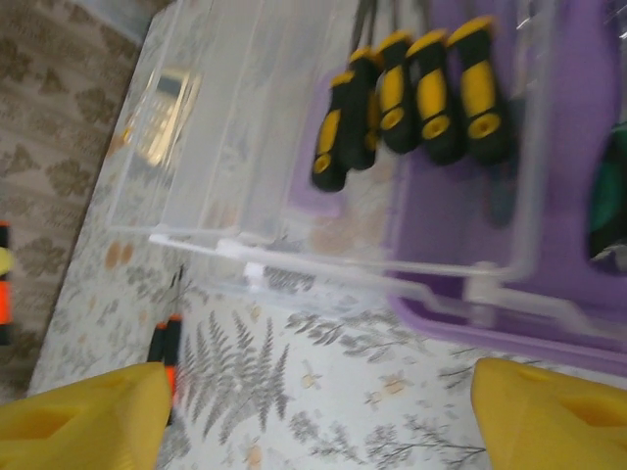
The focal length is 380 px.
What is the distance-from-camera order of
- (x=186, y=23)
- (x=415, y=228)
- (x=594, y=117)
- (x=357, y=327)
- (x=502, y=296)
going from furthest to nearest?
1. (x=186, y=23)
2. (x=357, y=327)
3. (x=594, y=117)
4. (x=415, y=228)
5. (x=502, y=296)

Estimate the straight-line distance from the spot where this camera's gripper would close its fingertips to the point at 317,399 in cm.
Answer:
16.7

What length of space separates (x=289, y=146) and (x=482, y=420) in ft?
0.919

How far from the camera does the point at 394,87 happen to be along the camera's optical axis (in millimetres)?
161

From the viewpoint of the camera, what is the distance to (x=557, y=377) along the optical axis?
78 mm

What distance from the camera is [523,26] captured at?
0.693 ft

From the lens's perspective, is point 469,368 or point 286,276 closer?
point 469,368

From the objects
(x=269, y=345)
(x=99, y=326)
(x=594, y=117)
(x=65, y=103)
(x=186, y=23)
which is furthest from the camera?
(x=65, y=103)

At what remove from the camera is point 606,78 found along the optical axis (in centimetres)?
19.1

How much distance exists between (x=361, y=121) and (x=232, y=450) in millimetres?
248

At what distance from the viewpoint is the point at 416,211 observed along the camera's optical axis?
0.536 ft

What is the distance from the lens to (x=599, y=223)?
16.2 cm

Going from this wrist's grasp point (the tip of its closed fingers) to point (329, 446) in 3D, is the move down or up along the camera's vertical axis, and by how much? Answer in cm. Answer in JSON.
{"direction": "down", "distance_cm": 9.3}

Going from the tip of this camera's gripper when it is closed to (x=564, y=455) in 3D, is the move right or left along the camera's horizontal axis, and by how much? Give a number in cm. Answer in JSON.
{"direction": "right", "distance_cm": 3.9}

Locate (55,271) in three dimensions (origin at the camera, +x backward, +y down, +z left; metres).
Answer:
(-0.644, 0.063, 0.444)

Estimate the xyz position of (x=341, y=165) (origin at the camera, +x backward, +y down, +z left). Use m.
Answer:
(-0.175, -0.031, -0.011)

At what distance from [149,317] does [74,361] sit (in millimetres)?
173

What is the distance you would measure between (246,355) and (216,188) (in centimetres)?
17.5

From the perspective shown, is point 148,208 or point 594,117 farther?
point 148,208

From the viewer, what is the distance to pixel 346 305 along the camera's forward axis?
0.828 ft

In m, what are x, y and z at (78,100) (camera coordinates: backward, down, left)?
(-0.665, -0.236, 0.417)

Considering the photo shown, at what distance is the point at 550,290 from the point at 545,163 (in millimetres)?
67

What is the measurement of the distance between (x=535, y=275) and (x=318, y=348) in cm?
13.8

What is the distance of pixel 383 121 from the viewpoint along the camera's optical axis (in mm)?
159

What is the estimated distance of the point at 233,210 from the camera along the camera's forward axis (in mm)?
358

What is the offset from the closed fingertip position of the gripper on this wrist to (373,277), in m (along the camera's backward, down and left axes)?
(-0.050, -0.020, -0.020)

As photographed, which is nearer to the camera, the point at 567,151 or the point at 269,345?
the point at 567,151
